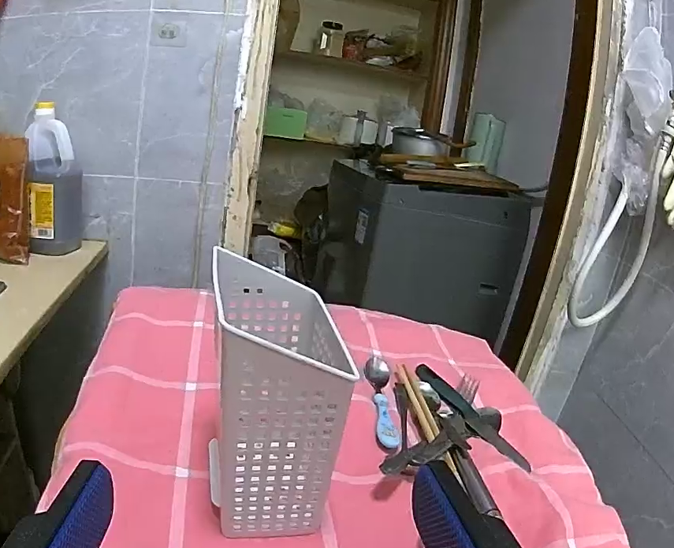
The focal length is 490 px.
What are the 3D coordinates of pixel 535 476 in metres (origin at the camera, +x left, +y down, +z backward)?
(-0.192, 0.179, -0.396)

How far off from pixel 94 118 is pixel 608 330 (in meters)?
1.098

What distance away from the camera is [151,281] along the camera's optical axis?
2.665ft

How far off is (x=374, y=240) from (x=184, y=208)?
57.9cm

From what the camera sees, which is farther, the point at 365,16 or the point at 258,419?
the point at 365,16

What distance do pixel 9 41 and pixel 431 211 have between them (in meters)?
1.032

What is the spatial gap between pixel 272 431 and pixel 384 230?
101.3 centimetres

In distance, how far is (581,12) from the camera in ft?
2.883

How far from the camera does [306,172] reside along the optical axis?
2082mm

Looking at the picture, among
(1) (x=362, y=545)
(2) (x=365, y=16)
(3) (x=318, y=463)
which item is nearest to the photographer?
(3) (x=318, y=463)

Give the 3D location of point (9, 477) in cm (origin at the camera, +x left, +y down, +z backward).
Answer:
(62.8, 38.3, -71.9)

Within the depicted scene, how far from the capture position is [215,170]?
0.777 m

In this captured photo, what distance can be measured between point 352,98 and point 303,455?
1991mm

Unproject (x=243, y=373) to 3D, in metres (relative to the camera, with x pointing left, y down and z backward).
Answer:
(0.046, 0.049, -0.232)

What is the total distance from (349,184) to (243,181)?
2.234 feet

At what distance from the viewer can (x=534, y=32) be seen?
4.427 feet

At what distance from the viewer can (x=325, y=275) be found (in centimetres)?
165.7

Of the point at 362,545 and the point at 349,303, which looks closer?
the point at 362,545

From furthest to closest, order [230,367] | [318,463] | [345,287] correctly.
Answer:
[345,287]
[318,463]
[230,367]

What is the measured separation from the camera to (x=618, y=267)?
949mm

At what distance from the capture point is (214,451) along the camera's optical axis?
0.334m

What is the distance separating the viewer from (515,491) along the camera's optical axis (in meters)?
0.374

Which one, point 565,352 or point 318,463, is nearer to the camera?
point 318,463
